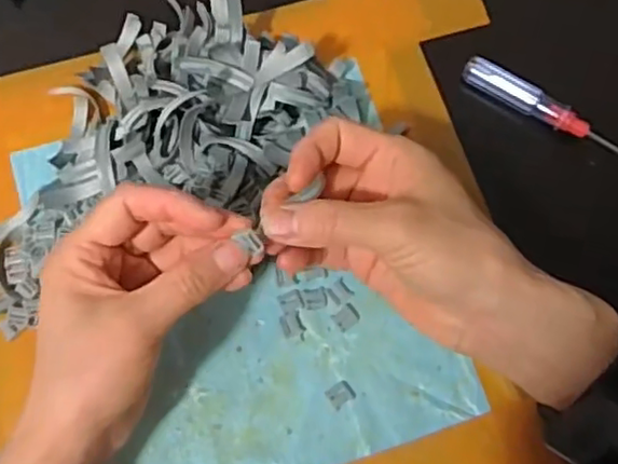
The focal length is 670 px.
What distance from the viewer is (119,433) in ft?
0.992

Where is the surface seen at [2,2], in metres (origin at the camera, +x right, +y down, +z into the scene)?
(-0.202, -0.150, 0.448)

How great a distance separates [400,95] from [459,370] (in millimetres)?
171

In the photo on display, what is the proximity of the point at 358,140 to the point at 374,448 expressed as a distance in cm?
16.1

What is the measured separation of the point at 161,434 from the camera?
35.3 centimetres

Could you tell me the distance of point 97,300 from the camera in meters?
0.290

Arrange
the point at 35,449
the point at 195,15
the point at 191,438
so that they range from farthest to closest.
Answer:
the point at 195,15
the point at 191,438
the point at 35,449

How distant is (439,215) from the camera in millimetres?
293

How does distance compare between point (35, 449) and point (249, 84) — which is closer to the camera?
point (35, 449)

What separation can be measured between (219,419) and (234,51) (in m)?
0.209

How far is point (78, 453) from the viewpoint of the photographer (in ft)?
0.938

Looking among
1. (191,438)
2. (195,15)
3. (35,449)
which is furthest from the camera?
(195,15)

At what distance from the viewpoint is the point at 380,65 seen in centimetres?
42.8

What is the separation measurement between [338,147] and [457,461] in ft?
0.586

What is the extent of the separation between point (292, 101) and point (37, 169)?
0.161 meters

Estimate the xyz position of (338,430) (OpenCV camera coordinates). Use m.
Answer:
(0.016, 0.107, 0.355)

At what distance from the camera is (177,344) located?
37.3 cm

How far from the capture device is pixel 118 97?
406 millimetres

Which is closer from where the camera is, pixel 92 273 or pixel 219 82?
pixel 92 273

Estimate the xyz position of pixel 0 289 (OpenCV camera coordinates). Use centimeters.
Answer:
(-17.6, 3.3, 37.7)

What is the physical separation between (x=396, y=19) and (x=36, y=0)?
0.239 metres

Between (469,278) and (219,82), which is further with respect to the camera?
(219,82)

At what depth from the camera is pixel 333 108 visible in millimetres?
397
